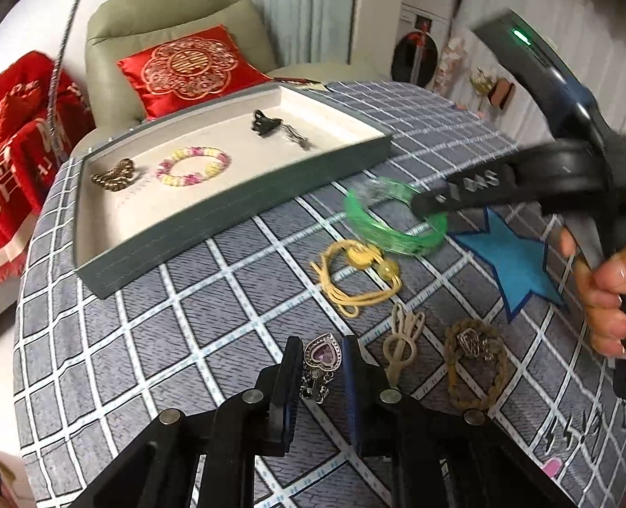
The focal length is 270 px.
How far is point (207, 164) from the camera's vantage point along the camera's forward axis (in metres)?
0.251

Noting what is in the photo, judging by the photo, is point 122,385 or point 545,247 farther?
point 545,247

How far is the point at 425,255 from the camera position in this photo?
0.616 ft

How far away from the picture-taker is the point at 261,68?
933mm

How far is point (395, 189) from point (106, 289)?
0.232m

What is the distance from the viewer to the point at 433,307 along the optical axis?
0.159 m

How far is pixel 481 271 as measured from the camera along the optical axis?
0.594 feet

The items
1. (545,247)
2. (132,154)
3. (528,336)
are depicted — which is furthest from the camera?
(132,154)

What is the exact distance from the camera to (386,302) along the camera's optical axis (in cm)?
16.2

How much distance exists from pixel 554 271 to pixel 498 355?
0.454ft

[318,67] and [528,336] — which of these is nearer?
[528,336]

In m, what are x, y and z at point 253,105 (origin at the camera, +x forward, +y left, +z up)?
(0.342, 0.085, 0.212)

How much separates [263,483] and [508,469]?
0.107 metres

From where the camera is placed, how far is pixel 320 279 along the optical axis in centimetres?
16.6

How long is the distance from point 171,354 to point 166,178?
168 mm

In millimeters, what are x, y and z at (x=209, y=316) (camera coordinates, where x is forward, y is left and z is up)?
(150, 61, -36)

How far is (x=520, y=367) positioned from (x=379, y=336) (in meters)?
0.104

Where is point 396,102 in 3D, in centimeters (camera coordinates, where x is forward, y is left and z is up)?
(42.8, -14.9, 28.0)

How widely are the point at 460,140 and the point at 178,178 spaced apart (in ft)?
1.224

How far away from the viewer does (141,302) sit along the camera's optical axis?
0.154 m

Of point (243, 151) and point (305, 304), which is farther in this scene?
point (243, 151)

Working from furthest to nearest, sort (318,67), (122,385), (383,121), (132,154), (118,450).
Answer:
(318,67) > (383,121) > (132,154) > (122,385) > (118,450)

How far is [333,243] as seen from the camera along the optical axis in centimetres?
19.1
